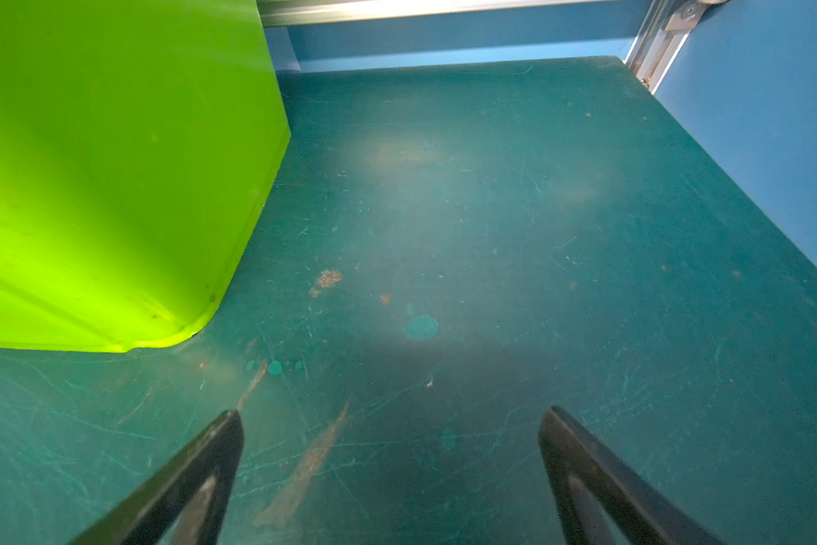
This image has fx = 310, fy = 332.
**Question:** Looking down the gripper's axis, how far ahead of the tips is the bin at (86, 164)? Roughly is fine. Write numbers in words.
**Answer:** forty-five millimetres

**Question:** Does the bin at (86, 164) appear on the right-hand side relative to the gripper?
**Answer:** nope

